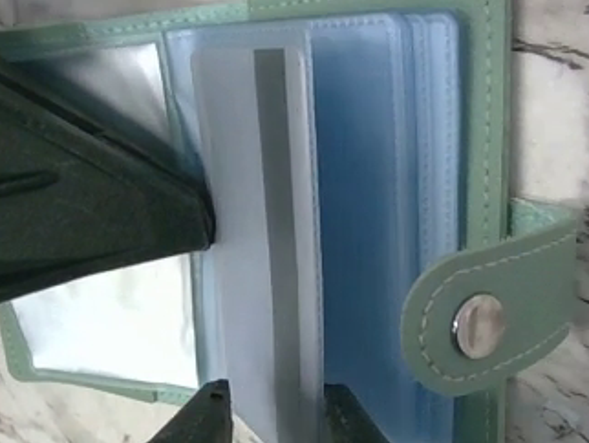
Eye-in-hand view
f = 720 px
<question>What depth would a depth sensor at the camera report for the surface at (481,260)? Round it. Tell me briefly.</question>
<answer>Roughly 4 in from the viewpoint.</answer>
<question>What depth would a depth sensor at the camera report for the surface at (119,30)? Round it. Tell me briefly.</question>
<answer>Roughly 7 in from the viewpoint.</answer>
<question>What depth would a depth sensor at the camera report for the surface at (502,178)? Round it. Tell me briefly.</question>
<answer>Roughly 5 in from the viewpoint.</answer>
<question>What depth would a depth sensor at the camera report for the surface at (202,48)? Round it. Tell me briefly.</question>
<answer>Roughly 6 in from the viewpoint.</answer>
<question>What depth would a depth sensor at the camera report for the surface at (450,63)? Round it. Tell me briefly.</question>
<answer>Roughly 5 in from the viewpoint.</answer>
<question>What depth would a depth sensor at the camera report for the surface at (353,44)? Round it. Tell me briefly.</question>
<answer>Roughly 6 in from the viewpoint.</answer>
